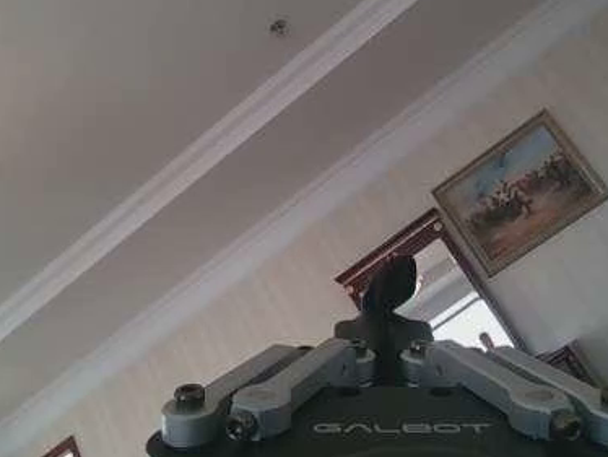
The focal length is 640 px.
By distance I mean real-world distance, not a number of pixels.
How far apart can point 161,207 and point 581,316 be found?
2199mm

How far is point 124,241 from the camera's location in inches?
133.21

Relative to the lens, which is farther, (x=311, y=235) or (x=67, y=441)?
(x=67, y=441)

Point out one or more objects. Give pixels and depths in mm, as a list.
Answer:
- framed painting (519, 189): 3398 mm

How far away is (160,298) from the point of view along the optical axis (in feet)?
13.755

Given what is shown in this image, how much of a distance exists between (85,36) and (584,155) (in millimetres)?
2497

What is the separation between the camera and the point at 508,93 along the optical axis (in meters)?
3.484

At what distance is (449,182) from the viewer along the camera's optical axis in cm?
357.2

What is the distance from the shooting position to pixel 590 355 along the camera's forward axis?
3162 mm

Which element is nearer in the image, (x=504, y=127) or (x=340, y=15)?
(x=340, y=15)

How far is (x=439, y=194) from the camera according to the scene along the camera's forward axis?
358.9 centimetres

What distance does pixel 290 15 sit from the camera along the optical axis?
8.814 ft

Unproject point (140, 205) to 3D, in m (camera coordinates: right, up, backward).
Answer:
(-0.821, 0.120, -3.282)

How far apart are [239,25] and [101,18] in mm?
575

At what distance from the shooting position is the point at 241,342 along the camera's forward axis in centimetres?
402.6

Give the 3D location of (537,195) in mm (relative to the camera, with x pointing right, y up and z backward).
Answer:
(1260, 176, -3354)

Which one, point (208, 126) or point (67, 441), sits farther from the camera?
point (67, 441)

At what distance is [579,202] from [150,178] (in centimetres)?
221.2
